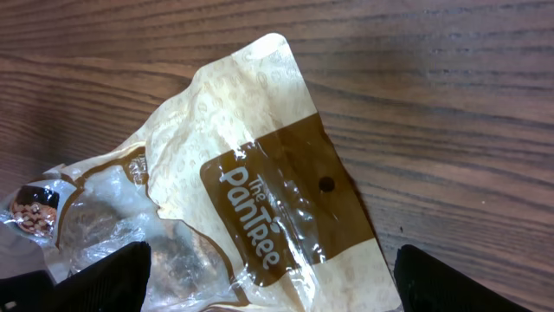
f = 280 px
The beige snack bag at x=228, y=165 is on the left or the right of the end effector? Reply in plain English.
It's left for the beige snack bag.
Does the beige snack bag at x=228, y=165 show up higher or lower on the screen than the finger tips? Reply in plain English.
The beige snack bag at x=228, y=165 is higher in the frame.
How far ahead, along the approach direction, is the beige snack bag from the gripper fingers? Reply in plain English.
About 4.9 centimetres, forward only.
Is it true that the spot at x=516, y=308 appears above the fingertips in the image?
No.
